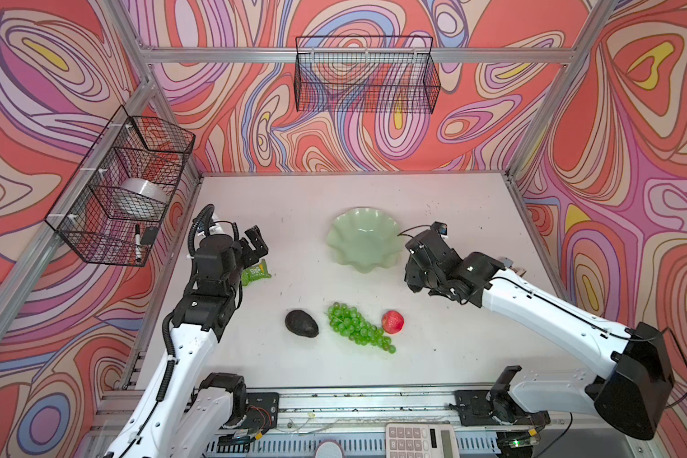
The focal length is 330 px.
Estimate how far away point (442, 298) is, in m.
0.926
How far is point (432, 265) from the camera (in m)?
0.623
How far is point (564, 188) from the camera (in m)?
1.000
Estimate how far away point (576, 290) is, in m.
0.956
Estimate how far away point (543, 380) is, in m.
0.584
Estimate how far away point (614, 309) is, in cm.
80.0
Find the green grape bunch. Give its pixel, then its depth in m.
(346, 320), 0.827 m
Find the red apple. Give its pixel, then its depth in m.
(392, 321), 0.834 m
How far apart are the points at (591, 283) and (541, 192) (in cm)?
33.4
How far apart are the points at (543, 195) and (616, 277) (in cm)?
37.1
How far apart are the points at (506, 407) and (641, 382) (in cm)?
31.0
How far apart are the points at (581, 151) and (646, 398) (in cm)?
71.3
